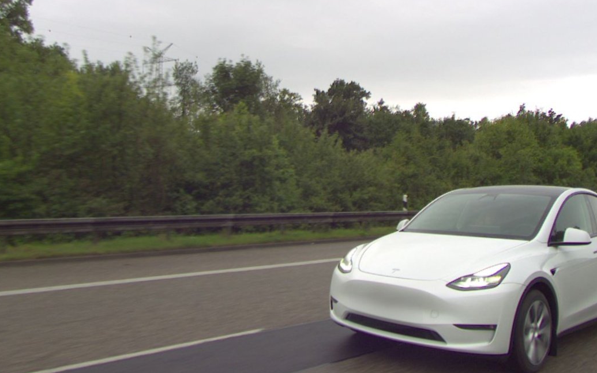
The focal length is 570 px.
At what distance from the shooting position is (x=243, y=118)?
2391 cm

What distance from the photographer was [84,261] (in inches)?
440

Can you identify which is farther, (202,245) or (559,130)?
(559,130)

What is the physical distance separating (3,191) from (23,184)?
101 cm

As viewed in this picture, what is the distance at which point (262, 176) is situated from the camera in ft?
71.2

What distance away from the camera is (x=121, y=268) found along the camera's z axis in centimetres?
1057

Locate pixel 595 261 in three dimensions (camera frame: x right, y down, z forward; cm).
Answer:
(292, 72, 596)

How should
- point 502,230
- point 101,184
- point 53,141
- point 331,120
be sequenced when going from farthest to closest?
point 331,120, point 53,141, point 101,184, point 502,230

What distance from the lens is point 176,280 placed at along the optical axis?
30.5 ft

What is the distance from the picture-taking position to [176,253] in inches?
507

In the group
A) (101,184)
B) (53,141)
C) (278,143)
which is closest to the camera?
(101,184)

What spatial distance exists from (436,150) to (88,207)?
2633 cm

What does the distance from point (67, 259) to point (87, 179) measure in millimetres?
5903

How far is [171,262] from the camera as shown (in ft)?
37.4

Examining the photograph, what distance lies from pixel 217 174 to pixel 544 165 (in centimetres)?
2682

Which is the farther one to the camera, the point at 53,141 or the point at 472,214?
the point at 53,141

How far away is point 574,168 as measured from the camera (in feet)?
130

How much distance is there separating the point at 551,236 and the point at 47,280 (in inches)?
289

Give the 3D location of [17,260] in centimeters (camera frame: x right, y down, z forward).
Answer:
(-552, 141, 1077)

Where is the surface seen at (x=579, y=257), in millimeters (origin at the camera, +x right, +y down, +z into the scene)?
(2663, 660, 5729)

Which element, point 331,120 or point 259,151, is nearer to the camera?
point 259,151

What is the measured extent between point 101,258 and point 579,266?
9.43 meters

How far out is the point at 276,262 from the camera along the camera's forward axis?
11921mm
